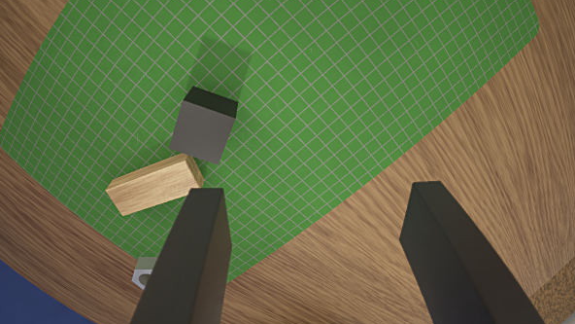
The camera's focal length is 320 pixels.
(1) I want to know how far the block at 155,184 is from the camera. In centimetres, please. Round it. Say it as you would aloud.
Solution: twenty-one centimetres
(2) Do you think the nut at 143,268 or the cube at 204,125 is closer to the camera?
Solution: the cube
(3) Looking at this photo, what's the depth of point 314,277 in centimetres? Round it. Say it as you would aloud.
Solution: thirty centimetres
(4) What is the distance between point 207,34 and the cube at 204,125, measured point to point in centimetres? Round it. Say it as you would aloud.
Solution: six centimetres
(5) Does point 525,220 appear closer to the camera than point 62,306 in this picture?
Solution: yes
